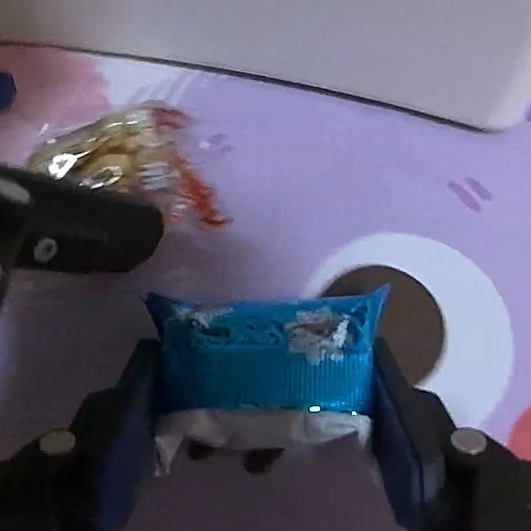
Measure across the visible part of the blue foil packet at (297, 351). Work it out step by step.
Real size ≈ 4.7 cm
Endpoints: (162, 356), (372, 349)
Apparent size = sqrt((372 - 162)^2 + (356 - 349)^2) = 210 px
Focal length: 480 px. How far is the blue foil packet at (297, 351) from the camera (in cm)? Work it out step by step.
Distance = focal length * real size / apparent size = 480 * 4.7 / 210 = 10.7 cm
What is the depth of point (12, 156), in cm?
17.4
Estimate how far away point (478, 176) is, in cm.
16.1
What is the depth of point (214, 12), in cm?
16.5
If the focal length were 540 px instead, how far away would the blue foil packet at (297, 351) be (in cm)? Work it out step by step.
Distance = focal length * real size / apparent size = 540 * 4.7 / 210 = 12.1 cm
